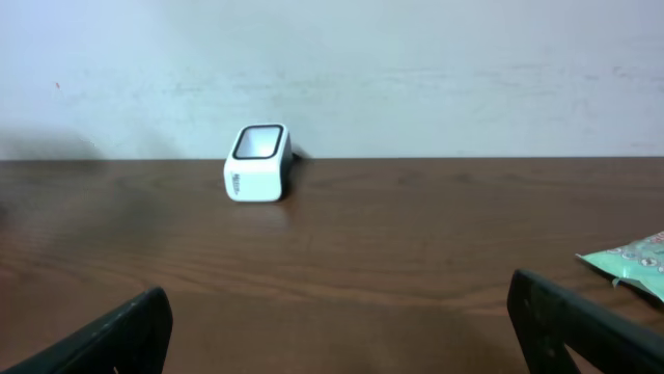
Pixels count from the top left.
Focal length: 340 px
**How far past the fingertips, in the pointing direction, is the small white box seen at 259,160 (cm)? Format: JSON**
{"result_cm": 39.8}

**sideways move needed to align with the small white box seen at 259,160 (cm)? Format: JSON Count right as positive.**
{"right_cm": -10.5}

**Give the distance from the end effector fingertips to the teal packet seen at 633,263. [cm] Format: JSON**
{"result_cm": 35.8}

